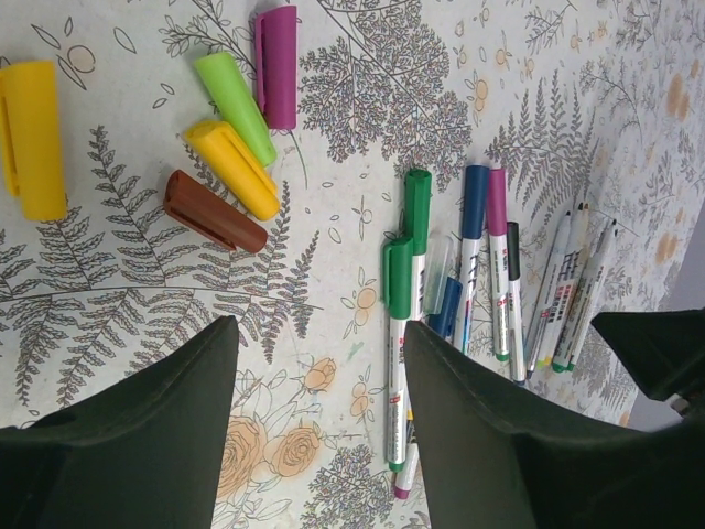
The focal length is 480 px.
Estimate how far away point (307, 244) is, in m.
0.205
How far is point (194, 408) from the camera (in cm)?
9.9
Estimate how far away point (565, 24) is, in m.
0.301
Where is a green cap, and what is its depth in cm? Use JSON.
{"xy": [236, 107], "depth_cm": 15.7}
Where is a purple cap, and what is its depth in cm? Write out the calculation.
Pixel: (277, 66)
Opposite edges: (254, 67), (296, 67)
Size in the image = 296 - 254 = 42 px
Physical size ~ 1.5 cm
Distance = focal length * physical size / size in the image = 480 * 1.5 / 42 = 17.1 cm
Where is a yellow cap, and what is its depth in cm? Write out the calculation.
Pixel: (25, 138)
Opposite edges: (20, 63), (39, 220)
Size in the image = sqrt((39 - 20)**2 + (220 - 63)**2) = 158 px
Physical size ~ 4.0 cm
Distance = focal length * physical size / size in the image = 480 * 4.0 / 158 = 12.2 cm
